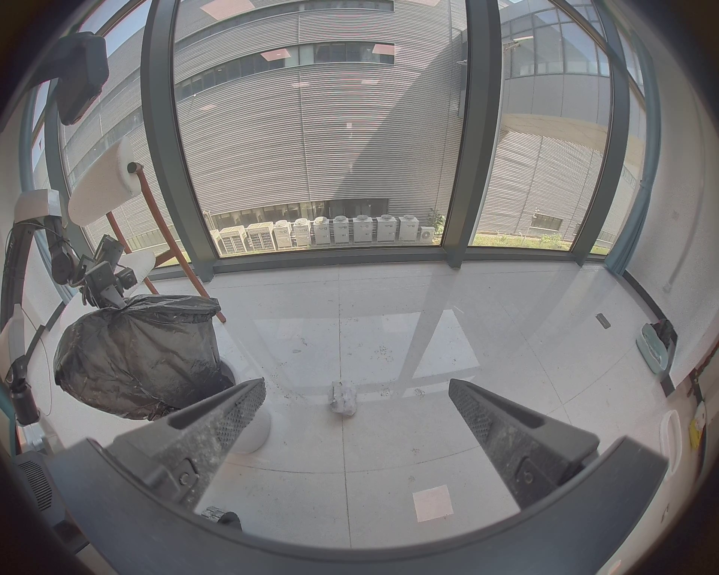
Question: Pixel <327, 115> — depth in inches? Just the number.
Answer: 26.4

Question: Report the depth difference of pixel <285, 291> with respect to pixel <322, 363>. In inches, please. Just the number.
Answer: 11.0

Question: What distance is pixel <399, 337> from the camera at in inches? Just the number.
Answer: 28.4

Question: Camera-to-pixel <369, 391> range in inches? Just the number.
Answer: 22.5

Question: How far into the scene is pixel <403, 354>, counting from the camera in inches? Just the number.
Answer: 26.4

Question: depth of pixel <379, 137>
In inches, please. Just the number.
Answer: 29.7

